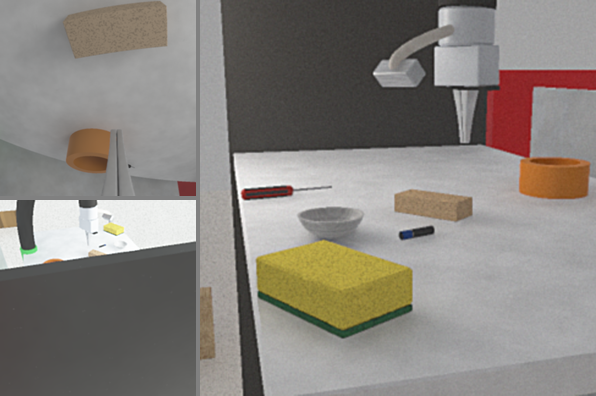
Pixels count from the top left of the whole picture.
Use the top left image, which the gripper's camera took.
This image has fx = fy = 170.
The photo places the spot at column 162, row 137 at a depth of 12 inches.
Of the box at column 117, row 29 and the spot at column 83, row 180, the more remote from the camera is the spot at column 83, row 180.
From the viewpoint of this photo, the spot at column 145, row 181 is 26 inches away.
